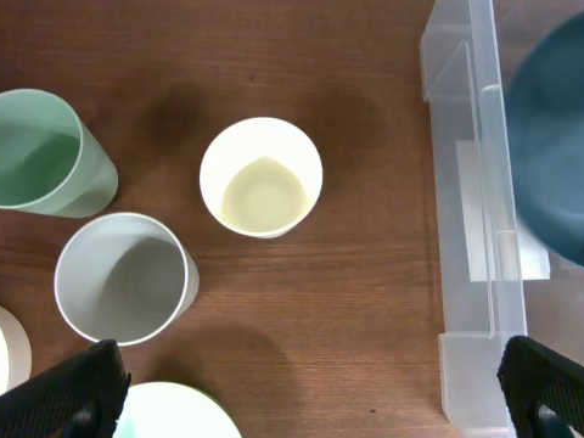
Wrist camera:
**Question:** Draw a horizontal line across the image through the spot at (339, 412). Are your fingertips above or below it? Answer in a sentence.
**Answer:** The fingertips appear above the spot at (339, 412) in the image.

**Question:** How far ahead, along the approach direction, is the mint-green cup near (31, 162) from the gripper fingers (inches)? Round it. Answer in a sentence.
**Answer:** Moving straight along its axis, the tool tip reaches the level of the mint-green cup near (31, 162) after 8in.

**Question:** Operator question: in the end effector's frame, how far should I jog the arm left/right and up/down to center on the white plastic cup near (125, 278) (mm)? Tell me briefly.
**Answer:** Move 146mm left and 100mm down.

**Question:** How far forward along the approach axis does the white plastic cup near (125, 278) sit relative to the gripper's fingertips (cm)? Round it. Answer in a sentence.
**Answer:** Projected onto the approach axis, the distance from the fingertips to the white plastic cup near (125, 278) comes to 18cm.

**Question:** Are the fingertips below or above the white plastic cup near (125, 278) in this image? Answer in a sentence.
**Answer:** The fingertips appear below the white plastic cup near (125, 278) in the image.

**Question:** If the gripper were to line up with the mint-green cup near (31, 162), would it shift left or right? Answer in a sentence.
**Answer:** From the hand's current position, the mint-green cup near (31, 162) is to the left.

